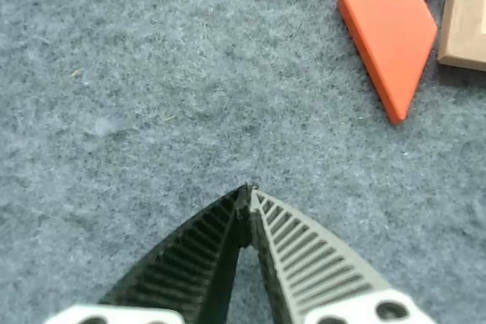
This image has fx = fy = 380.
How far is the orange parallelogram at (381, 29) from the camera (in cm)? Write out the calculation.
Physical size ≈ 2.6 cm
Edges: (354, 42), (428, 8)
Size in pixels = √((428 - 354)² + (42 - 8)²) = 81 px
Distance = focal length · physical size / size in pixels = 380 · 2.6 / 81 = 12.2 cm
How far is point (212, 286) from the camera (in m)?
0.088
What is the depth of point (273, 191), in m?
0.132
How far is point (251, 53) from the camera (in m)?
0.138
